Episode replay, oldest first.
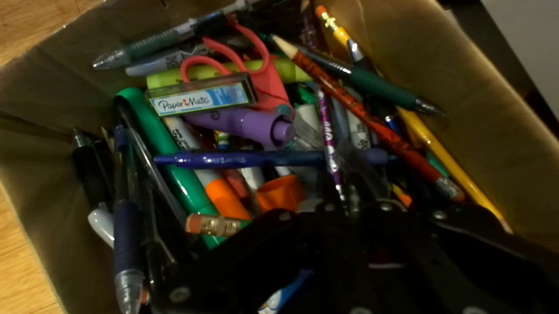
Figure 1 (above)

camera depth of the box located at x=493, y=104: 6 inches
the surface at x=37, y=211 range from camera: 6 inches
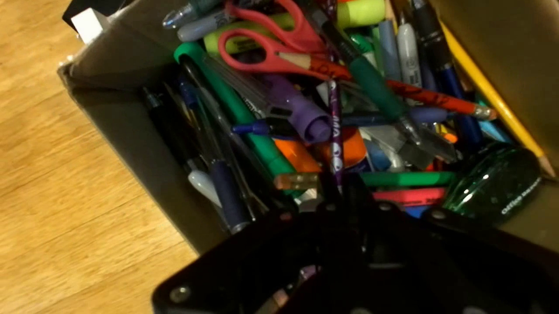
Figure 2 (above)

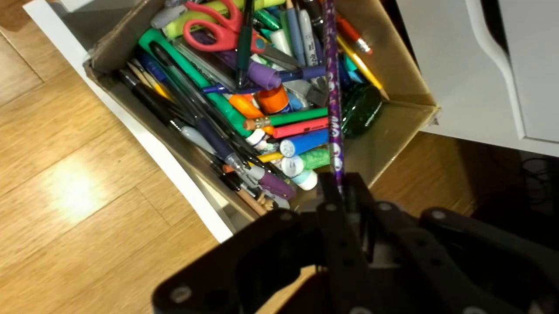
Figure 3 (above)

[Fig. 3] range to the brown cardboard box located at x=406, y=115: 13 inches
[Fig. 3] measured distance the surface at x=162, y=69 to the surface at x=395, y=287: 10 inches
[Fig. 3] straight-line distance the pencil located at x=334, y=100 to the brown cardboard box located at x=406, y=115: 8 inches
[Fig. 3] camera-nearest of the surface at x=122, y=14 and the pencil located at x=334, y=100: the pencil located at x=334, y=100
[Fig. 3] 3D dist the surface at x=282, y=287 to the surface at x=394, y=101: 11 inches
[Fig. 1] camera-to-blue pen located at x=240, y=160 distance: 7 inches
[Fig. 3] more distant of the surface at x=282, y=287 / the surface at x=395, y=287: the surface at x=282, y=287
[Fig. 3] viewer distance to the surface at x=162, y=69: 10 inches
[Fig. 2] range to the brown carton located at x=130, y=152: 6 inches
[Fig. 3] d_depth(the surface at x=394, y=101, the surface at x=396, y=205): 9 inches
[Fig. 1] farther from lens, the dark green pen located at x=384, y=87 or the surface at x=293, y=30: the surface at x=293, y=30
